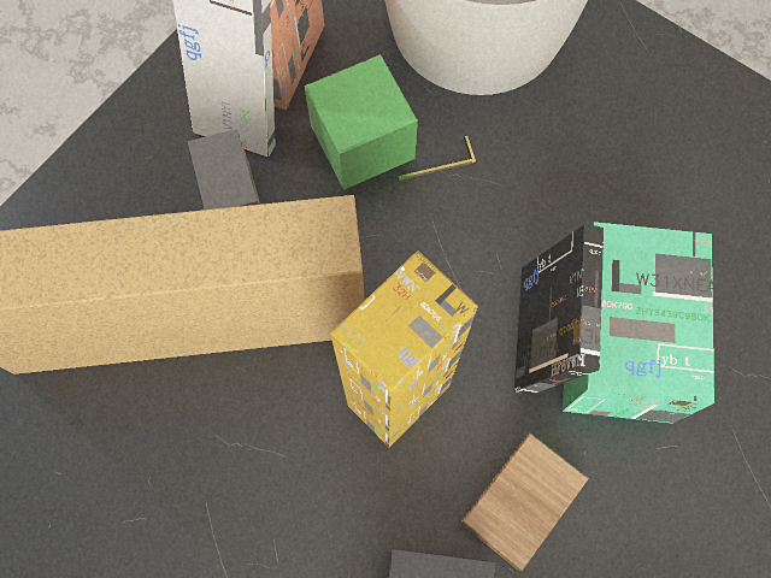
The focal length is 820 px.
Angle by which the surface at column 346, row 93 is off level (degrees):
0°
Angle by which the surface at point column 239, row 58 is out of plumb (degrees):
15°
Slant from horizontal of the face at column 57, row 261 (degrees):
0°
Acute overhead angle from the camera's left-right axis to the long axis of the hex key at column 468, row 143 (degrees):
15°
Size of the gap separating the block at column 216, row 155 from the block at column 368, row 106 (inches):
1.8 in
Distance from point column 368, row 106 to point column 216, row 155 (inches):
3.6 in
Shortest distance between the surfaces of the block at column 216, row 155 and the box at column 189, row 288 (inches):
1.1 in
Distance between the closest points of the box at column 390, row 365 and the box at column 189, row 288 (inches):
0.8 in
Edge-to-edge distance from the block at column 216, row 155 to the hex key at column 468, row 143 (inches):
3.4 in
